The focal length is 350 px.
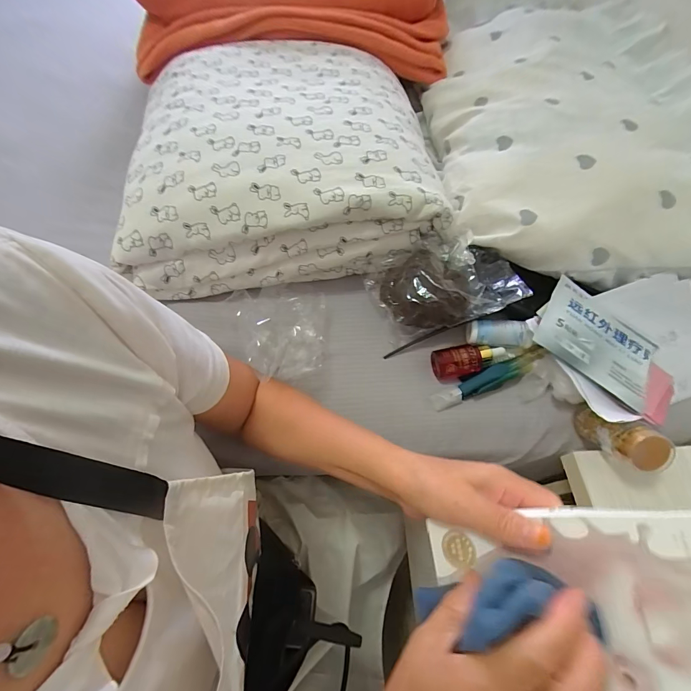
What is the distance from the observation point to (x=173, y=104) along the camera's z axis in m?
0.478

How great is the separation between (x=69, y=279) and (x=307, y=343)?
0.819 ft

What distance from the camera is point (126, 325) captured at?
219 mm

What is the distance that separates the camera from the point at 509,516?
0.743ft

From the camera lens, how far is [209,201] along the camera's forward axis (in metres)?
0.398

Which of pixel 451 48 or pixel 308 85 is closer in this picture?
pixel 308 85

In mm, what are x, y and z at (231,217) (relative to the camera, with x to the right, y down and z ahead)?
(-132, -147, 400)

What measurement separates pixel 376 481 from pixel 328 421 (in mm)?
73

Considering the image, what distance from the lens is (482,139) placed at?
0.479 meters

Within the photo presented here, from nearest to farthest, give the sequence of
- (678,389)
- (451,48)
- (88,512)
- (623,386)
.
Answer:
1. (88,512)
2. (623,386)
3. (678,389)
4. (451,48)

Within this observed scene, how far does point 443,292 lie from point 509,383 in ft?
0.470

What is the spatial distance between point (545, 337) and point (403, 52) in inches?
21.18

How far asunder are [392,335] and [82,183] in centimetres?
58.0

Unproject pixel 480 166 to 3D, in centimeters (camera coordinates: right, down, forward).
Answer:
(18.3, -24.2, 47.1)

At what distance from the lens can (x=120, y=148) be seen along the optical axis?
1.983 ft

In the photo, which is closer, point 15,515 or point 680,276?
point 15,515

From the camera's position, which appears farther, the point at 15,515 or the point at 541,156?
the point at 541,156

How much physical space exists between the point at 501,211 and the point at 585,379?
22.4cm

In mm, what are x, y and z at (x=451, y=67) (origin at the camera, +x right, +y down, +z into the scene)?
(190, -497, 622)

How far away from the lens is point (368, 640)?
523mm

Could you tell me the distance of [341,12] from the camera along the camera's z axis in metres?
0.559

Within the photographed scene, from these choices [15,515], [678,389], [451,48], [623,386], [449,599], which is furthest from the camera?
[451,48]

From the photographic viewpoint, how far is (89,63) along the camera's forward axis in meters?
0.649
